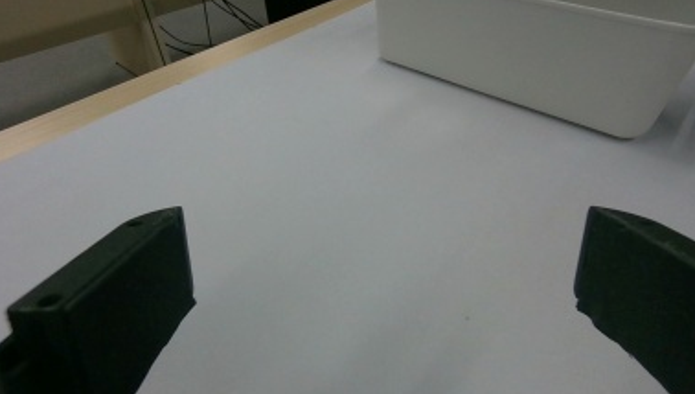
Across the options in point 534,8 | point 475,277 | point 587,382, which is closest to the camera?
point 587,382

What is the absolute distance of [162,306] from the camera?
7.6 cm

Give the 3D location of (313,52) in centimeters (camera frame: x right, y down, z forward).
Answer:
(-4.0, -16.9, 46.4)

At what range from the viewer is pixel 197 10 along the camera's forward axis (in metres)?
1.844

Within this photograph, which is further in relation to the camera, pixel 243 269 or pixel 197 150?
pixel 197 150

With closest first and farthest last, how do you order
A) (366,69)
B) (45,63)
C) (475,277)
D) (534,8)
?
(475,277), (534,8), (366,69), (45,63)

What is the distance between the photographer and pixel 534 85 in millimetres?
336

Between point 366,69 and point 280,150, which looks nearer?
point 280,150

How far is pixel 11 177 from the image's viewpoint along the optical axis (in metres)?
0.302

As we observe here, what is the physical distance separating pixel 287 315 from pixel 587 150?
0.882 feet

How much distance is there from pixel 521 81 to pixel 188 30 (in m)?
1.976

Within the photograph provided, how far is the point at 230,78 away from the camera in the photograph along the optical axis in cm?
41.9

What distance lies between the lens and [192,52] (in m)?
1.880

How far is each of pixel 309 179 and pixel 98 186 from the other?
156 mm

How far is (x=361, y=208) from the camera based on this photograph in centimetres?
27.3

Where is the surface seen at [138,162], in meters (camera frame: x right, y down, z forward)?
(-0.164, -0.027, 0.313)

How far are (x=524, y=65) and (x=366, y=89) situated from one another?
0.146 meters

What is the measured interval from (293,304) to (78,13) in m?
1.619

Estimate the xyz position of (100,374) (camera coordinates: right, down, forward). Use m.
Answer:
(-0.037, 0.027, 0.060)

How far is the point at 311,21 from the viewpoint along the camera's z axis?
56.1cm

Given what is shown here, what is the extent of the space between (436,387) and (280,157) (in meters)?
0.201

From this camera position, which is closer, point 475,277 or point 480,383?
point 480,383

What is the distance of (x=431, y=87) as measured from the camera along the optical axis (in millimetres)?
397
